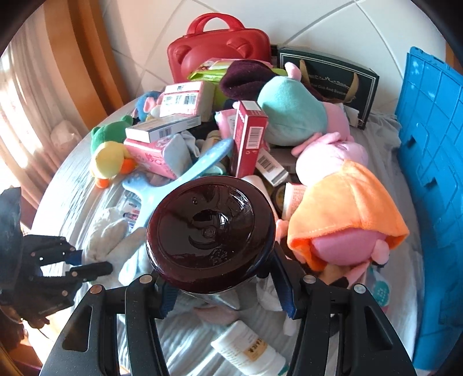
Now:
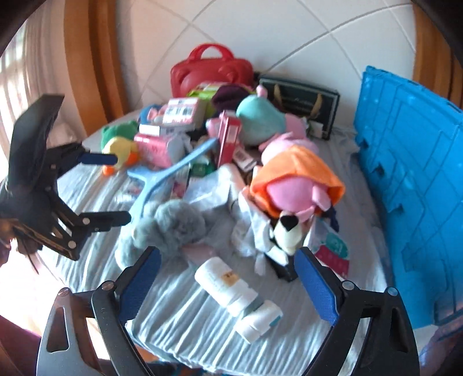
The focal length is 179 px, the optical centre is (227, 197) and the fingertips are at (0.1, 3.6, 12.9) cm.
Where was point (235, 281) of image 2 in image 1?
[260, 354]
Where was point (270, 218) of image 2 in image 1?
[309, 272]
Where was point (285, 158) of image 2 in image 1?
[341, 190]
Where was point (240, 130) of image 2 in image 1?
[265, 129]
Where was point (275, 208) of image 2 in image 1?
[319, 262]
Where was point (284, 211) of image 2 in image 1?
[330, 266]
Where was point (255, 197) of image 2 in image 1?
[294, 250]
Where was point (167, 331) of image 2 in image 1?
out of view
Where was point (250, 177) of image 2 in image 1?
[280, 195]
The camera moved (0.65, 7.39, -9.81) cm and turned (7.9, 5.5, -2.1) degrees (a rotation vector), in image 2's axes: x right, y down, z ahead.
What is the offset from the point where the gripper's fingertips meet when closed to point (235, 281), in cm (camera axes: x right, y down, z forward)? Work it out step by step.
In image 1: (260, 354)
Lens distortion: too large to triangulate
Depth by eye ≈ 20.2 cm
Right of the camera ≈ 0.9 cm
Down from the camera ≈ 10.3 cm
Offset = (right, down, depth) − fingertips = (0.9, 10.3, 20.2) − (0.1, 3.6, 12.9) = (0.8, 6.7, 7.3) cm
Would closing now pinch that exact spot? no
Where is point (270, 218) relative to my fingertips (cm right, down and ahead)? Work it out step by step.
In image 1: (309, 272)
Lens distortion: too large to triangulate
Depth by eye ≈ 25.0 cm
Right of the camera = (x − centre x) × depth ÷ focal length = (270 − 227) × 25.0 ÷ 179 = 6.0 cm
Down from the camera = (y − centre y) × depth ÷ focal length = (218 − 197) × 25.0 ÷ 179 = 2.9 cm
Offset = (right, down, depth) − fingertips = (6.0, 2.9, 25.0) − (0.1, 3.6, 12.9) = (5.9, -0.7, 12.1) cm
Would closing now pinch that exact spot? no
